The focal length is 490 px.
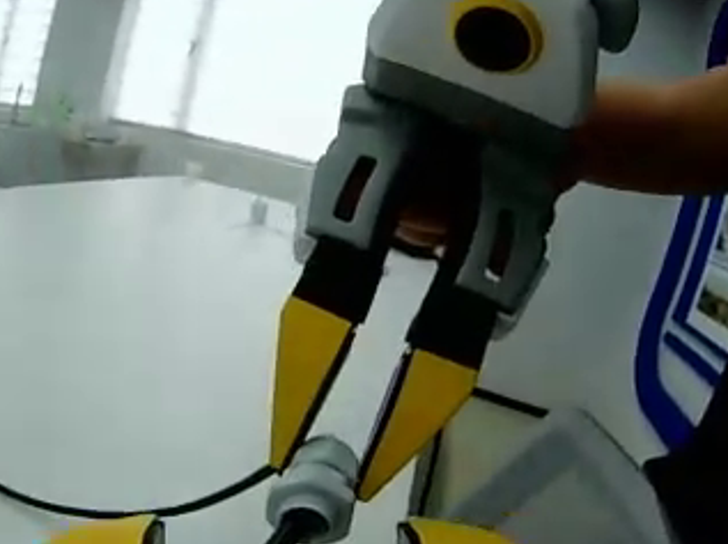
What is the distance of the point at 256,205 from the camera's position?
5.273ft

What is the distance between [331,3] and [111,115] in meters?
1.567

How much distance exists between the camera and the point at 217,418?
0.456m

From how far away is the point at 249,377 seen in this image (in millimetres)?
558

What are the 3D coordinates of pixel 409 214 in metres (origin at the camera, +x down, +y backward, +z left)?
(-0.024, -0.199, -0.019)

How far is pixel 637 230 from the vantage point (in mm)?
2215

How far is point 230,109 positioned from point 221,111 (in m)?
0.060

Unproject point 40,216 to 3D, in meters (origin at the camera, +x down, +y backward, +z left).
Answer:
(-0.143, -0.940, 0.741)

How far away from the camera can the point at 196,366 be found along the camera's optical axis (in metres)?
0.546

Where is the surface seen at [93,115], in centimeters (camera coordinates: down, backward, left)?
(-107.1, -271.3, 172.8)

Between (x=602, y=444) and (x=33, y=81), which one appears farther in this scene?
(x=33, y=81)

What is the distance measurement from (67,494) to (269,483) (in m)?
0.173

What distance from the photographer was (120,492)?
12.27 inches

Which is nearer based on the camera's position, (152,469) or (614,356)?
(152,469)

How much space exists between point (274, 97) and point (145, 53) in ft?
3.134

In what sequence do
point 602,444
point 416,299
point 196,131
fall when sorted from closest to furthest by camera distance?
point 602,444 < point 416,299 < point 196,131

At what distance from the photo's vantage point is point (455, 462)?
1.932 meters

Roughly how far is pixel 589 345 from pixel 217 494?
2.439 meters

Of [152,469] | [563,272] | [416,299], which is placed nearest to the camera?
[152,469]

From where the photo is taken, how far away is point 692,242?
1.807 m

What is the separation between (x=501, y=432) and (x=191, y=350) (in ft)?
6.761

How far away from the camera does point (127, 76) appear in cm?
267.4

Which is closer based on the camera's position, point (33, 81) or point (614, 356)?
point (614, 356)
